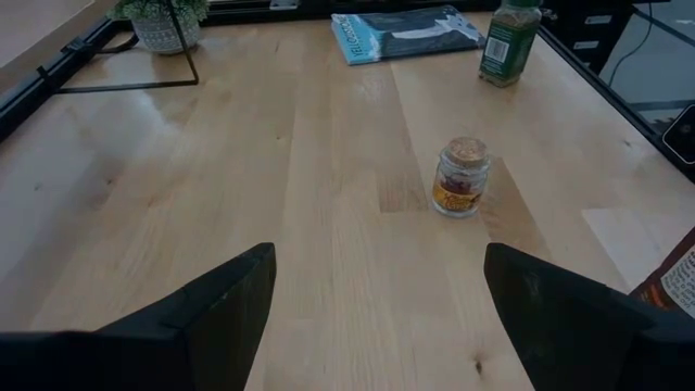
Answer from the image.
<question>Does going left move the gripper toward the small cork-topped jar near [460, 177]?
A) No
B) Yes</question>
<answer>A)</answer>
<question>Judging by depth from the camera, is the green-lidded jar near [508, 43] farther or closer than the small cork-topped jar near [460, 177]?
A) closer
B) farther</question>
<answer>B)</answer>
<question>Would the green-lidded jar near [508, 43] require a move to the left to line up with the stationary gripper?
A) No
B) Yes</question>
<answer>B)</answer>
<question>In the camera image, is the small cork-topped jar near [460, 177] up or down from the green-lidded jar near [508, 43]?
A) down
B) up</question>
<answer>A)</answer>
